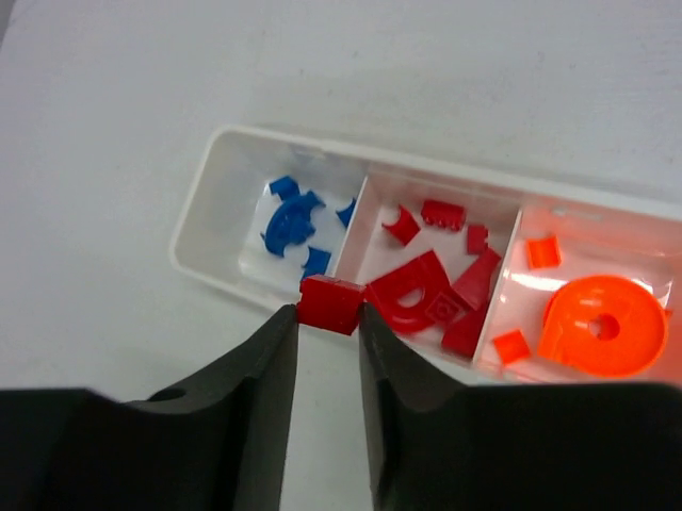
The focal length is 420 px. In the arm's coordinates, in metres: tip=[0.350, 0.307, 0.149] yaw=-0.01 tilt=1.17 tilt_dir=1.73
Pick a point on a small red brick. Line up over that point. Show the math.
Small red brick: pixel (331, 301)
Spot straight below the gripper: (328, 312)
Error right in the picture: about 0.004 m
Error up in the picture: about 0.003 m
Picture right, in the arm's axes = (cos(yaw), sin(yaw)) = (cos(-0.01), sin(-0.01)) = (1.000, -0.010)
Picture up, in the arm's axes = (-sin(yaw), cos(yaw)) = (0.010, 1.000)
Move = error right * picture right + error up * picture up = 0.004 * (1.000, -0.010) + 0.003 * (0.010, 1.000) = (0.004, 0.003) m
New position = tip + move = (0.350, 0.307) + (0.004, 0.003) = (0.354, 0.310) m
Distance to move = sqrt(0.004^2 + 0.003^2) = 0.005 m
Lined up to begin with (within 0.02 m)? 0.005 < 0.02, so yes
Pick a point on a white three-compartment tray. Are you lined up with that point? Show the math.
White three-compartment tray: pixel (228, 135)
Spot straight below the gripper: (328, 312)
Error right in the picture: about -0.094 m
Error up in the picture: about 0.126 m
Picture right, in the arm's axes = (cos(yaw), sin(yaw)) = (cos(-0.01), sin(-0.01)) = (1.000, -0.010)
Picture up, in the arm's axes = (-sin(yaw), cos(yaw)) = (0.010, 1.000)
Move = error right * picture right + error up * picture up = -0.094 * (1.000, -0.010) + 0.126 * (0.010, 1.000) = (-0.093, 0.127) m
New position = tip + move = (0.350, 0.307) + (-0.093, 0.127) = (0.257, 0.434) m
Distance to move = sqrt((-0.093)^2 + 0.127^2) = 0.157 m
Lined up (within 0.02 m)? 0.157 >= 0.02, so no
